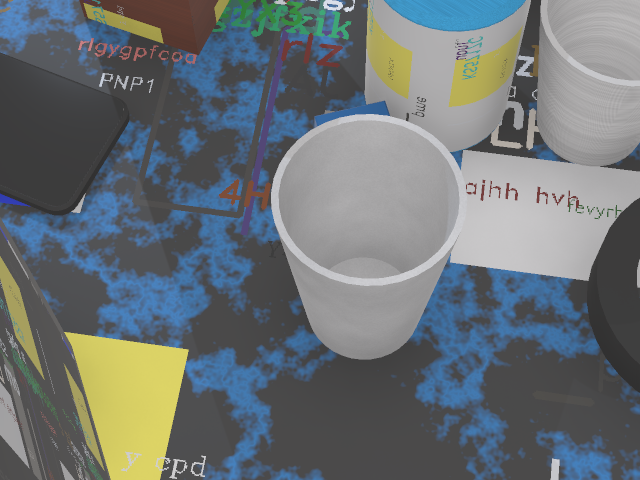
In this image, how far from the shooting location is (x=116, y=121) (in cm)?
59.2

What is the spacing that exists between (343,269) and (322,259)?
17mm

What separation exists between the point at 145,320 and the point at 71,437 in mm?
226

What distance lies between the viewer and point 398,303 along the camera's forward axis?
46.7 centimetres

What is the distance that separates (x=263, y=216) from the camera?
1.889 ft

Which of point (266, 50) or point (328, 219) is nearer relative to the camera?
point (328, 219)

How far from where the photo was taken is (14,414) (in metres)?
0.240

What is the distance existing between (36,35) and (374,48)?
0.199 m

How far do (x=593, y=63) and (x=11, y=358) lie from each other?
413 millimetres

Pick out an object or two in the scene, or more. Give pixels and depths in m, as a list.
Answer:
- cup (367, 227): 0.538 m

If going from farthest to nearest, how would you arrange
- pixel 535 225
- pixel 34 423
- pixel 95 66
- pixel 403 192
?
pixel 95 66, pixel 535 225, pixel 403 192, pixel 34 423

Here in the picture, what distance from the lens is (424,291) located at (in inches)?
18.63

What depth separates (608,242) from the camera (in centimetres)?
54.0

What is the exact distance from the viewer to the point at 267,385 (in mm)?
536

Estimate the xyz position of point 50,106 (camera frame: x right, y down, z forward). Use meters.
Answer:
(-0.139, -0.069, 0.597)

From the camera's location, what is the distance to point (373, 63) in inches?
21.83

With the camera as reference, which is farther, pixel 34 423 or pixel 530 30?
pixel 530 30

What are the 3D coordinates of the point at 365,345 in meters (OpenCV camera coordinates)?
(0.020, 0.047, 0.518)
